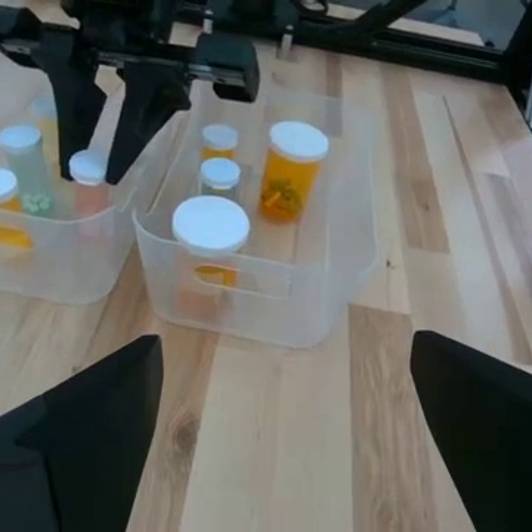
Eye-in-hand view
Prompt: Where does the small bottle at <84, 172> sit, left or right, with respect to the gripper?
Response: My answer: left.

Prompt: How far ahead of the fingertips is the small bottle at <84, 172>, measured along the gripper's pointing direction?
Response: Looks like 8.3 in.

